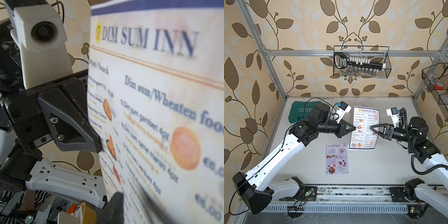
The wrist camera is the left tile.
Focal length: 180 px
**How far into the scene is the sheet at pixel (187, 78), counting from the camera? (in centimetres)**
5.1 cm

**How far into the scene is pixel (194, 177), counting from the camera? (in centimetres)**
5.8 cm

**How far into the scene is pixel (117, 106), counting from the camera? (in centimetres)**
10.5 cm

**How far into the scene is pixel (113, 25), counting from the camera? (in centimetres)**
9.1 cm

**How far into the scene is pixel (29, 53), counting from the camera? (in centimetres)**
20.8 cm

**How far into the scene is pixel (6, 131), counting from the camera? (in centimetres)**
43.4 cm

